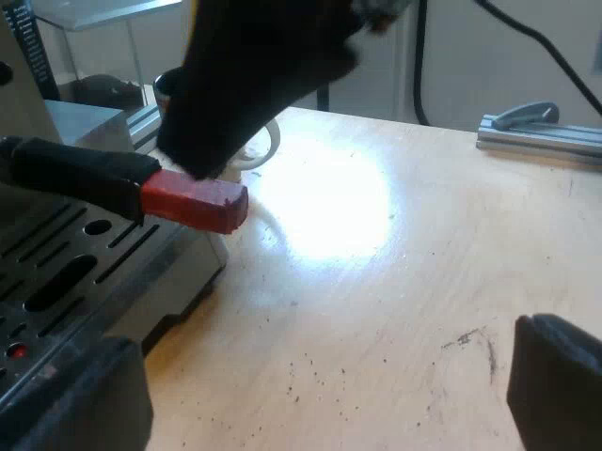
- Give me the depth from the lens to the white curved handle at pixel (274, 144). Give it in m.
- 0.525 m.
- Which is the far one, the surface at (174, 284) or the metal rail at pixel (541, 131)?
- The metal rail at pixel (541, 131).
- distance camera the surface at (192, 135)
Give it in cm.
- 20.8 cm.
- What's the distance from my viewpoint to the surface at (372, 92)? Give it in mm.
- 1598 mm.
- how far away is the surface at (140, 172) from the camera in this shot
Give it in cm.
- 27.2 cm.
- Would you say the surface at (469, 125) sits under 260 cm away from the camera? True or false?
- True.
